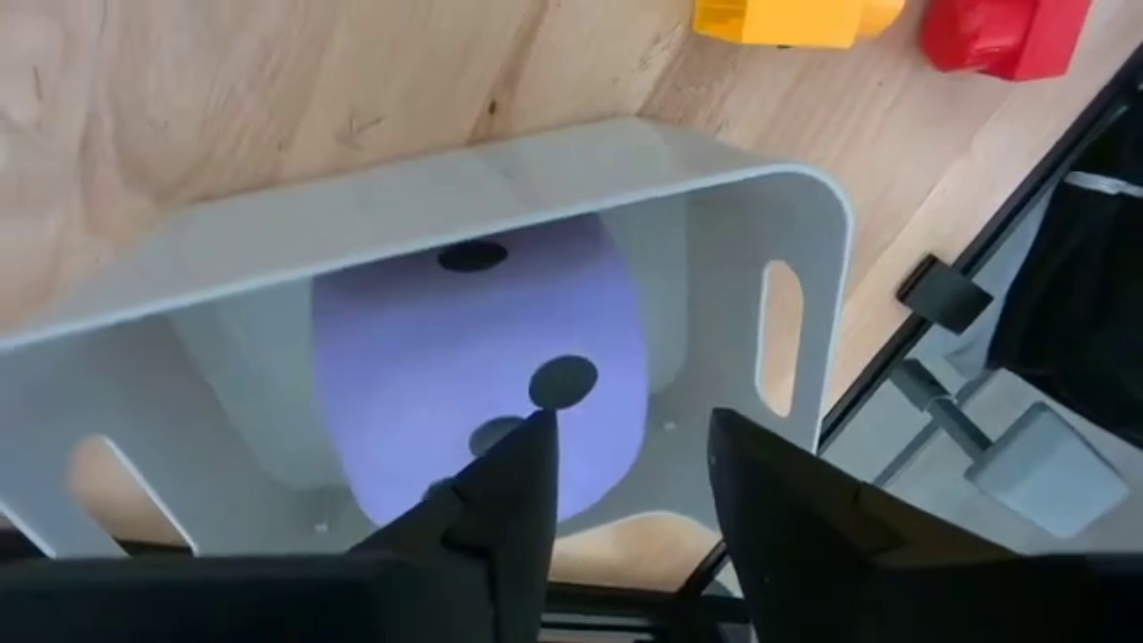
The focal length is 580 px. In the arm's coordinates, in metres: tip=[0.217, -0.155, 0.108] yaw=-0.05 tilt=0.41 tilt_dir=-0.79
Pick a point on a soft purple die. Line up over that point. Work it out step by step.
Soft purple die: pixel (474, 331)
Going straight down, the gripper lands at: (577, 333)
Error right in the image: about -0.023 m
Error up in the image: about 0.004 m
Image right, in the arm's axes = (cos(yaw), sin(yaw)) = (cos(-0.05), sin(-0.05)) = (0.999, -0.050)
Image up, in the arm's axes = (-sin(yaw), cos(yaw)) = (0.050, 0.999)
Move = error right * image right + error up * image up = -0.023 * (0.999, -0.050) + 0.004 * (0.050, 0.999) = (-0.023, 0.005) m
Goal = tip + move = (0.217, -0.155) + (-0.023, 0.005) = (0.194, -0.150) m
Distance to move = sqrt((-0.023)^2 + 0.005^2) = 0.024 m
Lined up to begin with (within 0.02 m)? 0.024 >= 0.02, so no
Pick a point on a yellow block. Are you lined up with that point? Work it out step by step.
Yellow block: pixel (818, 29)
Going straight down, the gripper lands at: (577, 333)
Error right in the image: about 0.088 m
Error up in the image: about 0.053 m
Image right, in the arm's axes = (cos(yaw), sin(yaw)) = (cos(-0.05), sin(-0.05)) = (0.999, -0.050)
Image up, in the arm's axes = (-sin(yaw), cos(yaw)) = (0.050, 0.999)
Move = error right * image right + error up * image up = 0.088 * (0.999, -0.050) + 0.053 * (0.050, 0.999) = (0.091, 0.049) m
Goal = tip + move = (0.217, -0.155) + (0.091, 0.049) = (0.308, -0.106) m
Distance to move = sqrt(0.091^2 + 0.049^2) = 0.103 m
Lined up (within 0.02 m)? 0.103 >= 0.02, so no
